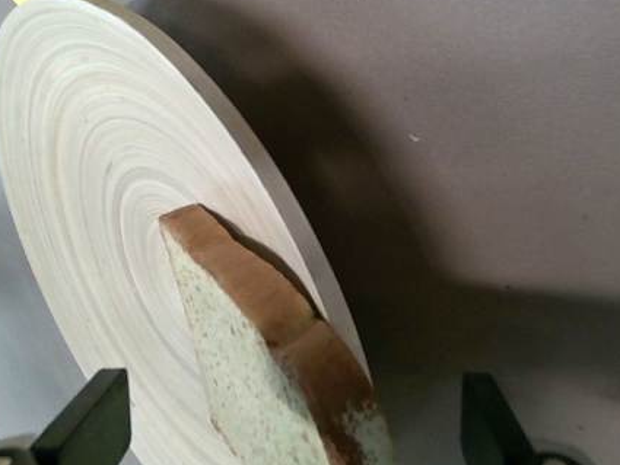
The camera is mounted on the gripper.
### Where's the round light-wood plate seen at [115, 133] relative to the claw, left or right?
left

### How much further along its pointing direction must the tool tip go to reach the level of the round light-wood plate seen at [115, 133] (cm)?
11.7 cm

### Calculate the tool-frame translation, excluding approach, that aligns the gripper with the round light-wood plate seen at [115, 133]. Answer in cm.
left 9.5 cm, then up 6.9 cm

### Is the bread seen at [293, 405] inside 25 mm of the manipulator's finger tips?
yes

